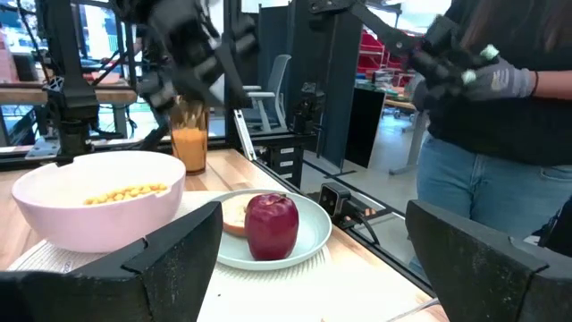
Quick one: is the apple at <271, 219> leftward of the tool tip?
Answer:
Yes.
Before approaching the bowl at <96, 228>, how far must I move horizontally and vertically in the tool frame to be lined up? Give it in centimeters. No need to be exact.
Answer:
22 cm left and 12 cm down.
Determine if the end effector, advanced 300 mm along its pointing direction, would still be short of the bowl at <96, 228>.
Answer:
No.
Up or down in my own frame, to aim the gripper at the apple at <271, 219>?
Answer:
Down.
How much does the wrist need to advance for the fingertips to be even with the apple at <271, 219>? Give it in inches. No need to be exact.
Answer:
7 in.
